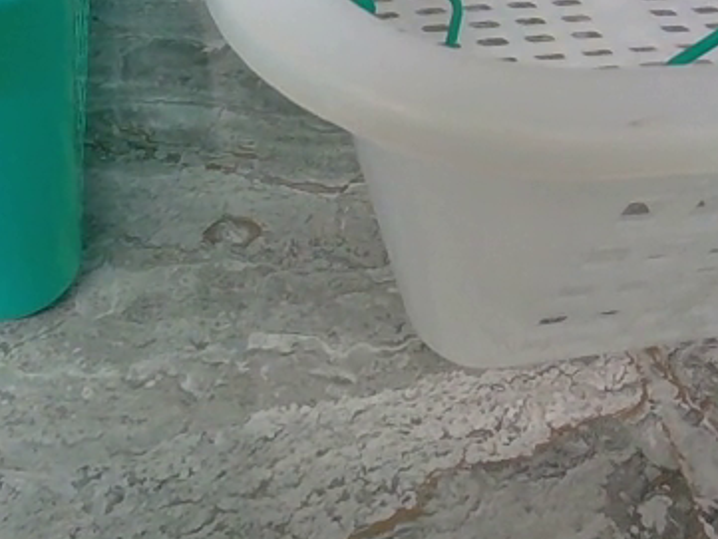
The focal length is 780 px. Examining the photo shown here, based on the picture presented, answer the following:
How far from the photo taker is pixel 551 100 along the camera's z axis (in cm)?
9.4

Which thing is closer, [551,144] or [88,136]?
[551,144]

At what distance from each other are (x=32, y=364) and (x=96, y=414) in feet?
0.068

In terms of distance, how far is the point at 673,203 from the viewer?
0.410ft

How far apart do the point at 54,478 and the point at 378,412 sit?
68mm

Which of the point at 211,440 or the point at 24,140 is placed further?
the point at 211,440

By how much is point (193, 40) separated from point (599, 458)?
7.05 inches

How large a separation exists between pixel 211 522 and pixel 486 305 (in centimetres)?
6.9

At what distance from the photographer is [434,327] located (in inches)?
6.65

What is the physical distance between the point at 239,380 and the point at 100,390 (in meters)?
0.030

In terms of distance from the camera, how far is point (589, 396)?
173 mm

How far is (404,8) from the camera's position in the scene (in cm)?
26.0

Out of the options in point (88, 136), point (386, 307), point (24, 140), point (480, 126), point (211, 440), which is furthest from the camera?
point (88, 136)

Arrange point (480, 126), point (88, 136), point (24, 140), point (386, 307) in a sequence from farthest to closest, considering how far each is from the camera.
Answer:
point (88, 136)
point (386, 307)
point (24, 140)
point (480, 126)

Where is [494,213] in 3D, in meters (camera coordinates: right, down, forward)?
(0.022, -0.009, 0.125)

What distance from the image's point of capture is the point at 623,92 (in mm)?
94

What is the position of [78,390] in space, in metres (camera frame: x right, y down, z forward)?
(-0.061, 0.027, 0.171)

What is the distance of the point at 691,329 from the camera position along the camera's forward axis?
176 mm

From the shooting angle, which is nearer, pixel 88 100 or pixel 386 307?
pixel 386 307

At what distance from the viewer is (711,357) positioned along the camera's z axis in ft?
0.595

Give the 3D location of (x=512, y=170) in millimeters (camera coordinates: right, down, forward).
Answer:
(19, -12, 98)

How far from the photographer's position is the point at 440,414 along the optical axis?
170 mm

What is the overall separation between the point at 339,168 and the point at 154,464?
0.319 feet
